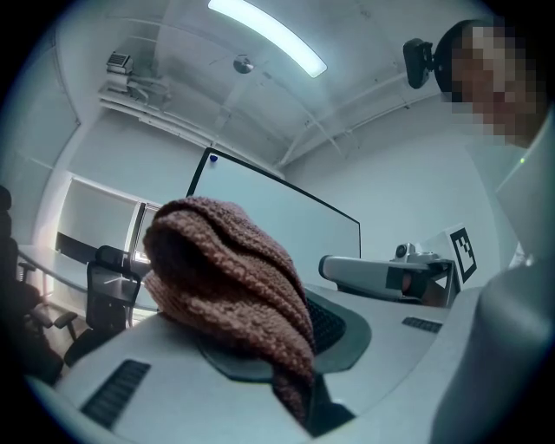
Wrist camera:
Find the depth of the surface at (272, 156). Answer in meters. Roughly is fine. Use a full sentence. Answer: The surface at (272, 156) lies at roughly 2.64 meters from the camera.
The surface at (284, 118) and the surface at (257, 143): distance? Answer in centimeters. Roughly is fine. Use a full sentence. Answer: Taking depth into account, the surface at (284, 118) and the surface at (257, 143) are 77 centimeters apart.
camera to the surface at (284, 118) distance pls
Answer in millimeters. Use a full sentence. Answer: The distance from the camera to the surface at (284, 118) is 1988 millimeters.
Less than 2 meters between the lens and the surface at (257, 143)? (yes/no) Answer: No
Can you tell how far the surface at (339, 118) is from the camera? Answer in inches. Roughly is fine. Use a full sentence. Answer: In this image, the depth of the surface at (339, 118) is roughly 63 inches.
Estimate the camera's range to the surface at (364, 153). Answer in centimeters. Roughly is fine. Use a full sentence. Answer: From where the picture was taken, the surface at (364, 153) is about 162 centimeters away.
